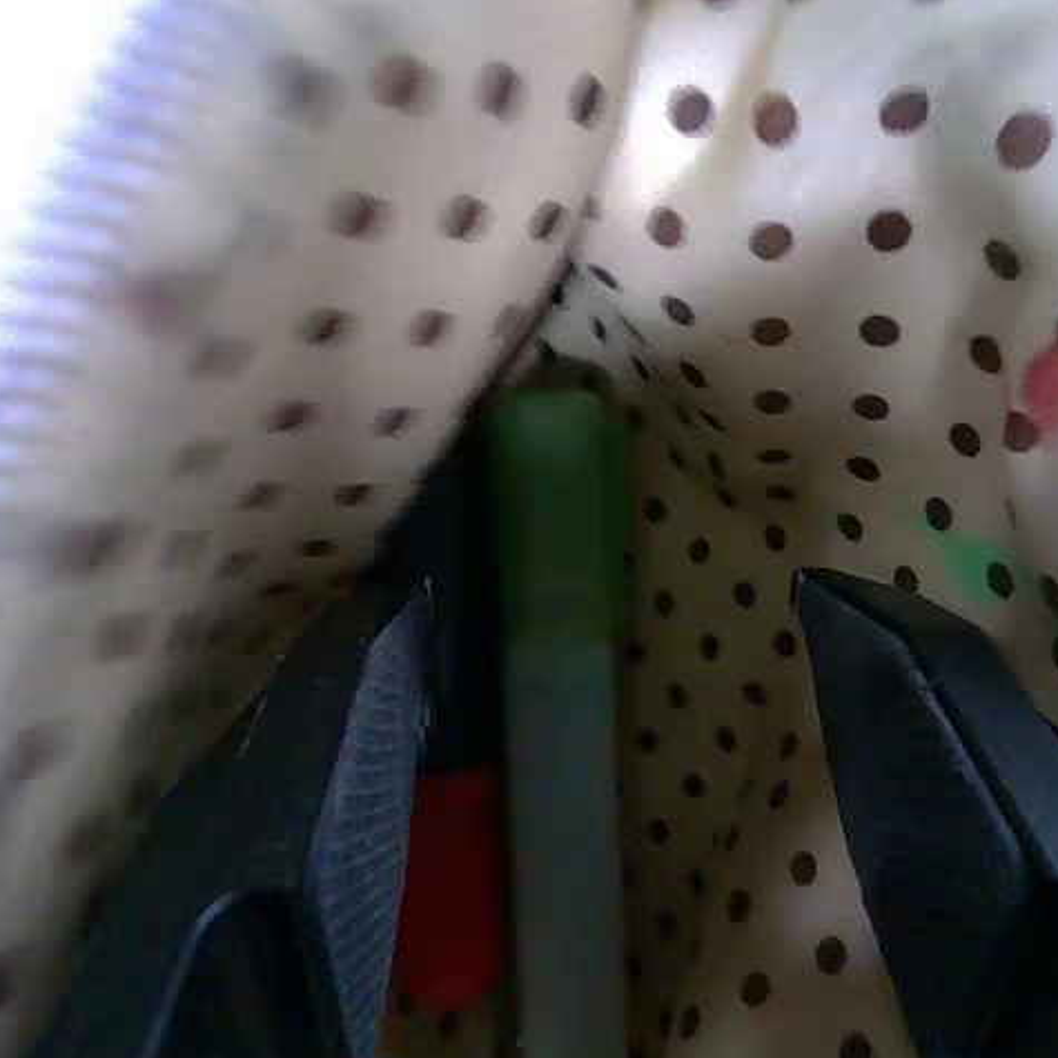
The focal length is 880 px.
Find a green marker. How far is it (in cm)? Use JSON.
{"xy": [557, 664], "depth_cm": 11.7}
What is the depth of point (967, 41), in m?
0.073
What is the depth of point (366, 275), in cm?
7.2
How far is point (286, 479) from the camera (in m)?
0.079
